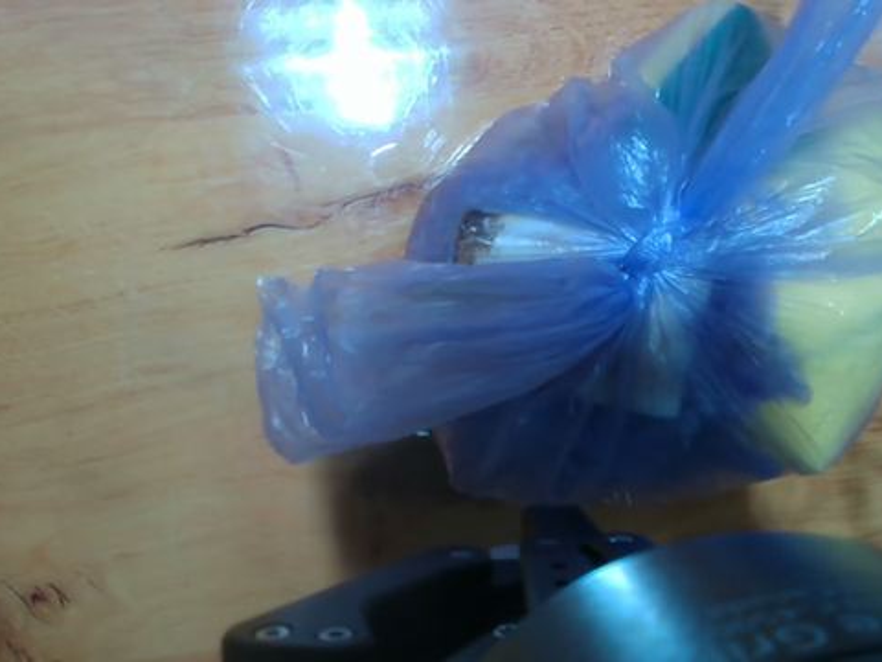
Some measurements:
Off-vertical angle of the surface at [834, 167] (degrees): 55
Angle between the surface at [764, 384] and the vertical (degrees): 76
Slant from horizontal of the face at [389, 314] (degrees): 44
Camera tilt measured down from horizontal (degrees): 79
